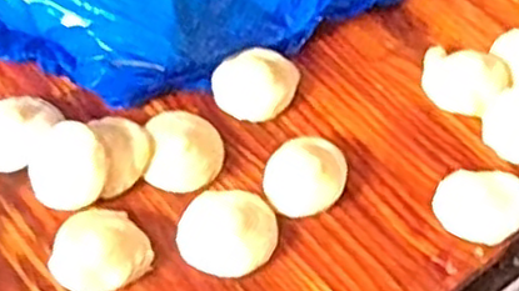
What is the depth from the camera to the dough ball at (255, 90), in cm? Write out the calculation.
Edge pixels: (210, 85), (299, 85)
True span across the view ≈ 8.9 cm
Apparent span = 299 - 210 = 89 px
Focal length ≈ 820 px
Distance from the camera = focal length · true span / apparent span = 820 · 8.9 / 89 = 82.0 cm
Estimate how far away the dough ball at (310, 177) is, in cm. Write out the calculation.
Edge pixels: (262, 177), (347, 177)
True span across the view ≈ 8.0 cm
Apparent span = 347 - 262 = 85 px
Distance from the camera = focal length · true span / apparent span = 820 · 8.0 / 85 = 77.2 cm
